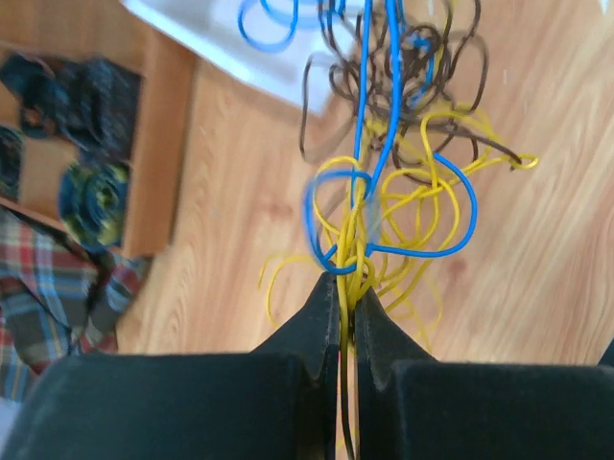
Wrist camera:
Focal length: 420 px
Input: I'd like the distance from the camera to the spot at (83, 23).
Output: ~486 millimetres
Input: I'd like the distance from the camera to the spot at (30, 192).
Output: ~490 millimetres
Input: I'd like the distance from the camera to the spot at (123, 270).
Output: ~480 millimetres
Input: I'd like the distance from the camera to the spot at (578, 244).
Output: ~266 millimetres
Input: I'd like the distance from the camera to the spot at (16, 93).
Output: ~453 millimetres
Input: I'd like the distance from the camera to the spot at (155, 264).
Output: ~487 millimetres
